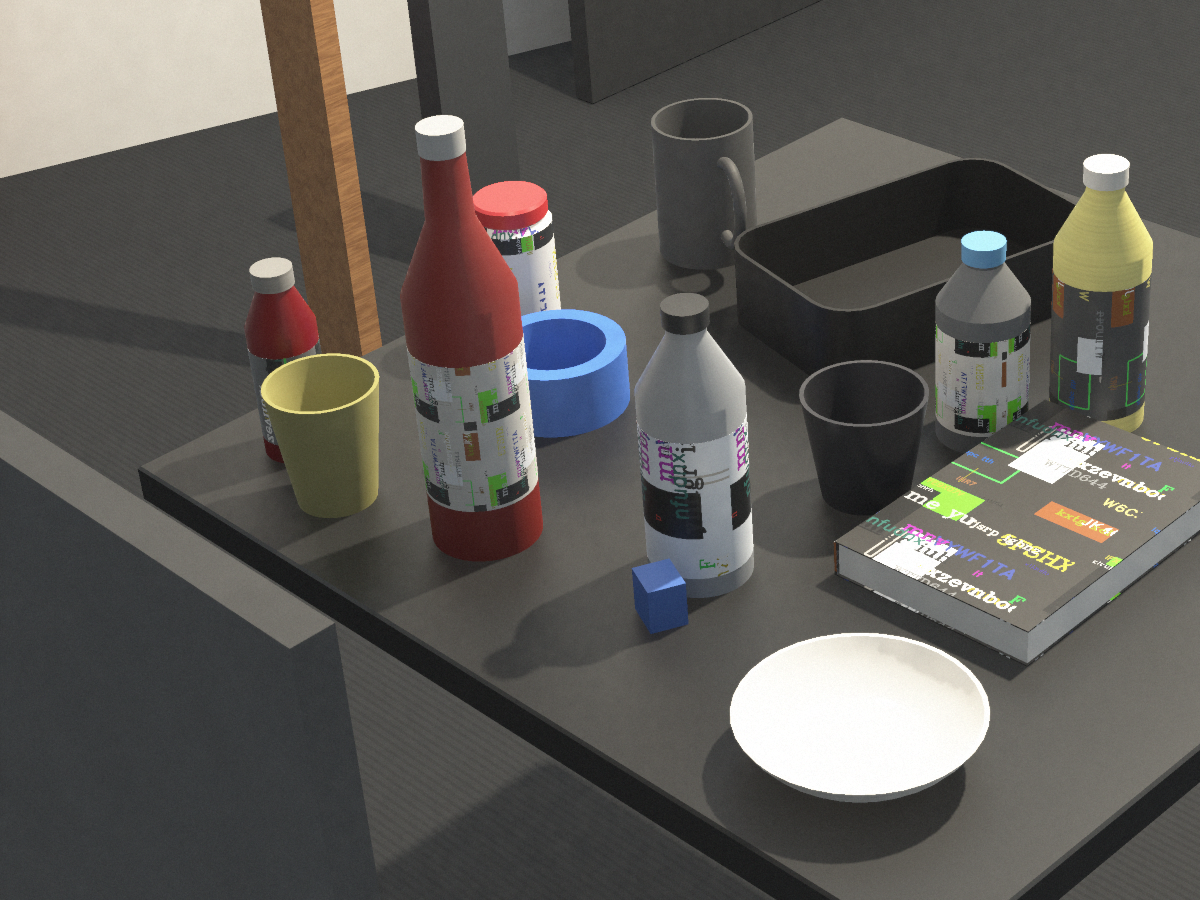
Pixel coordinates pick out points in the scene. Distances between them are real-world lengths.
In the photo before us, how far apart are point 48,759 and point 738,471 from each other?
57.2 centimetres

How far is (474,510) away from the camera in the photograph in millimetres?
1571

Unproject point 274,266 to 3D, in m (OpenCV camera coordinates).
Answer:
(-0.227, -0.128, 1.660)

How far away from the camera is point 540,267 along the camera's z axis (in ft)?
5.89

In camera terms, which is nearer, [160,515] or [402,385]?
[160,515]

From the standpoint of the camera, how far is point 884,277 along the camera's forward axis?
1.88 meters

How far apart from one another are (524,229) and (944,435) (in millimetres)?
353

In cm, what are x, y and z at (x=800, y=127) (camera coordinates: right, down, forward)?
(32.0, -51.5, 380.2)

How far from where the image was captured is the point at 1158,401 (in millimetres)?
1699

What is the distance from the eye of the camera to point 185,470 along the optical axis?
1719 mm

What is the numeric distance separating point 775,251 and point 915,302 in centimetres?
16.0

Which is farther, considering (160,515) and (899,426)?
(899,426)

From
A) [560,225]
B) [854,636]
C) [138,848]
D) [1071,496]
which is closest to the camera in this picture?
[138,848]

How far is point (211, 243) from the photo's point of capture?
360.7 centimetres

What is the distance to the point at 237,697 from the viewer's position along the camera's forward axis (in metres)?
0.87

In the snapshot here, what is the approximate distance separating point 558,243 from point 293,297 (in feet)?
6.15

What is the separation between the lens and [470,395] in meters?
1.52

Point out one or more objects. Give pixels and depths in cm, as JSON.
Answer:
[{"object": "bottle", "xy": [981, 345], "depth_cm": 161.1}]
